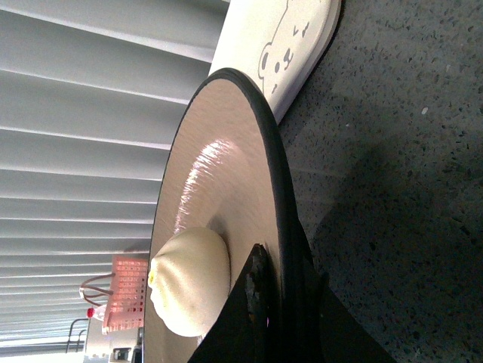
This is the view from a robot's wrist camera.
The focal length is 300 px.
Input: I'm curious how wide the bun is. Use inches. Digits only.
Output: 1.7
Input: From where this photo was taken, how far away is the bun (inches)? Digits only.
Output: 5.9
